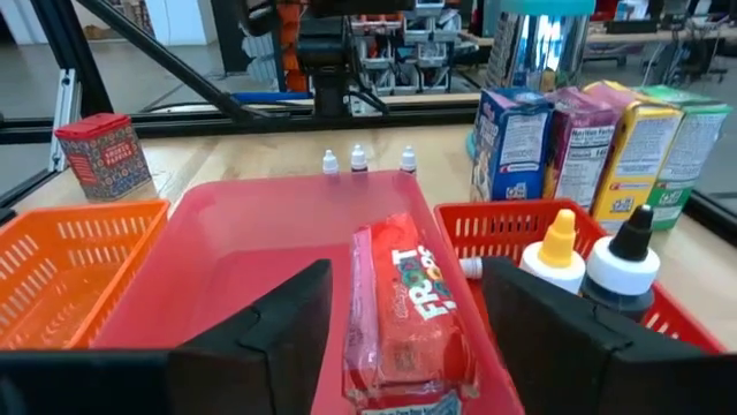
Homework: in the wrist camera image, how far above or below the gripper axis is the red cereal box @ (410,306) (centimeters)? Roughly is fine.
1 cm down.
